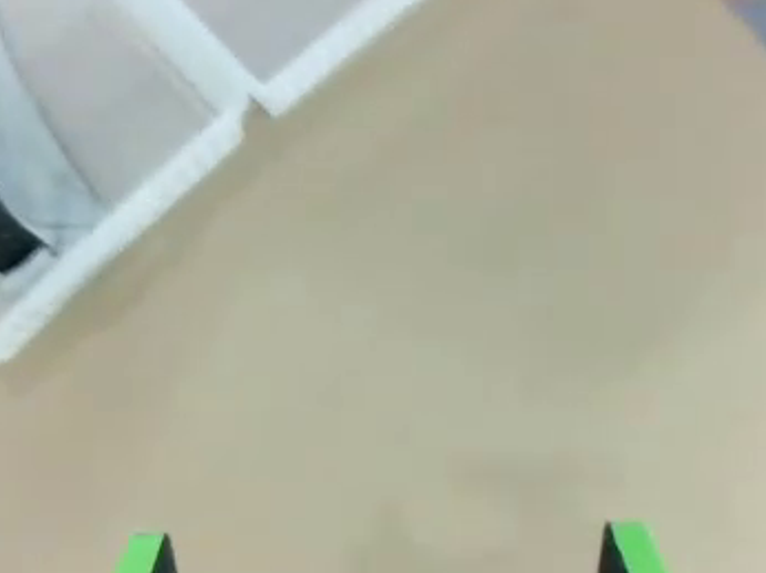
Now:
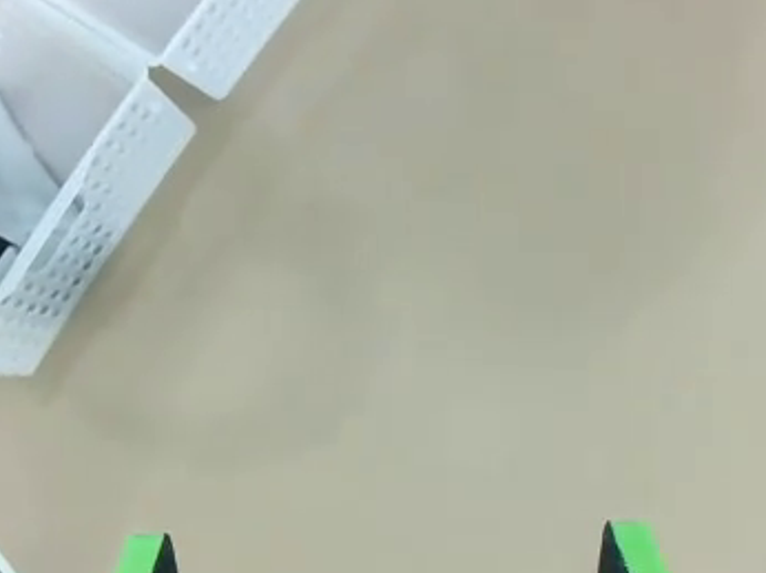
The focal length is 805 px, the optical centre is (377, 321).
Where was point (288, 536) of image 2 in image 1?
[296, 570]
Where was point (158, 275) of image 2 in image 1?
[180, 288]
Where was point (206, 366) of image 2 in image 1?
[228, 396]
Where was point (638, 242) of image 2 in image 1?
[645, 370]
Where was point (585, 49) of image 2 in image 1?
[638, 184]
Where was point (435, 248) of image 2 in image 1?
[475, 335]
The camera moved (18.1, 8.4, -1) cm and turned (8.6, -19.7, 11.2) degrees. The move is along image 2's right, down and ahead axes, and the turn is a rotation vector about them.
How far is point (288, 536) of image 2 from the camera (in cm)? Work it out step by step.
Same point in image 1: (296, 570)
Lens distortion: too large to triangulate
Depth ≈ 41.0 cm
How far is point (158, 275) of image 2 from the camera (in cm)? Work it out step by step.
Same point in image 1: (180, 288)
Lens distortion: small
With the camera's turn undone = (180, 288) rotated by (-8.6, 19.7, -11.2) degrees = (469, 420)
Shift in x = 469 − 158 = 311 px
Pixels from centre = 469 − 377 = 92 px
Depth = (focal length × move right − pixels from centre × move ahead) / shift = (805 × 18.1 − 92 × (-1)) / 311 = (14570.5 − (-92)) / 311 = 14662.5 / 311 = 47.1 cm
